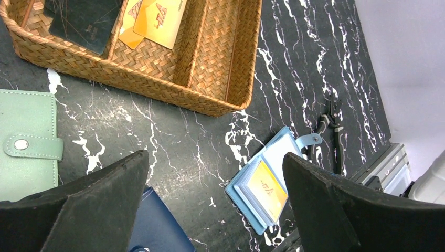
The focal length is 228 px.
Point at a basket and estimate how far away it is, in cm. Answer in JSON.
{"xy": [157, 84], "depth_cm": 24.0}
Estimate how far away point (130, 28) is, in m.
0.279
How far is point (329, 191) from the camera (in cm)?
8.7
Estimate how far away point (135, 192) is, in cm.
12.7
